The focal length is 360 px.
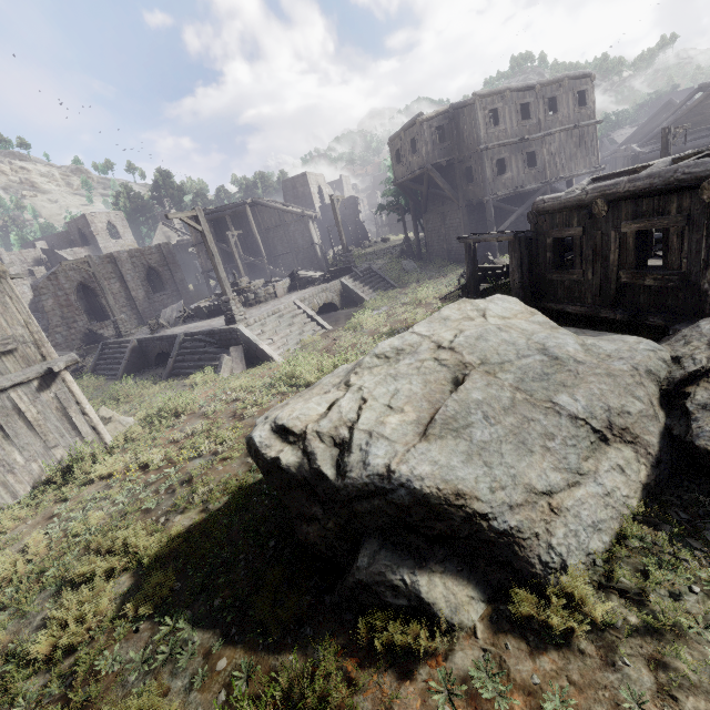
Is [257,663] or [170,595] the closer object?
[257,663]

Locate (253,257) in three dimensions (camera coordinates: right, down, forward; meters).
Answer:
(-11.15, -10.66, 39.00)

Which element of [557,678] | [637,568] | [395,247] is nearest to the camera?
[557,678]

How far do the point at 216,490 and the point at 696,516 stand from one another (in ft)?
23.8

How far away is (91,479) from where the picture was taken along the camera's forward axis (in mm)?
8555

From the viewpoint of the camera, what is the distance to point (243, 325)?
14578 millimetres

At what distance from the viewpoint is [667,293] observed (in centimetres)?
785

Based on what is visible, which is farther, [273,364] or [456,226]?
[456,226]

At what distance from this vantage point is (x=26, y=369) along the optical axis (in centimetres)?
876

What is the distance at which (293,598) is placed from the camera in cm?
427

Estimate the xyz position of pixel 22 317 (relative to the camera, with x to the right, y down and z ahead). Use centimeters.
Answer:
(-823, -92, 879)

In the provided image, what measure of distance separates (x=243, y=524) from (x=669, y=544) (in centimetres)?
555

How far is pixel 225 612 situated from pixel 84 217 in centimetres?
6745

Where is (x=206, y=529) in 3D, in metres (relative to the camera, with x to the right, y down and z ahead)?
(-2.43, 2.87, 5.84)

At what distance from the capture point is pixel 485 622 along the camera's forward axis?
11.9 ft

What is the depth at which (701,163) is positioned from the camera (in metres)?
6.73

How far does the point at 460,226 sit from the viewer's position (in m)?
24.7

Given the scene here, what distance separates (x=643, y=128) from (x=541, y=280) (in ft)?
140

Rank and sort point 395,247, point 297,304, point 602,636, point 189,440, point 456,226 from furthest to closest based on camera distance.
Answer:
point 395,247 > point 456,226 > point 297,304 > point 189,440 > point 602,636

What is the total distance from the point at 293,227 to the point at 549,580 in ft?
127

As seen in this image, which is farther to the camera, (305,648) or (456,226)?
(456,226)

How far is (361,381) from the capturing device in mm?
5324

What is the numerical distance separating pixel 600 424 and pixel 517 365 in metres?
1.30
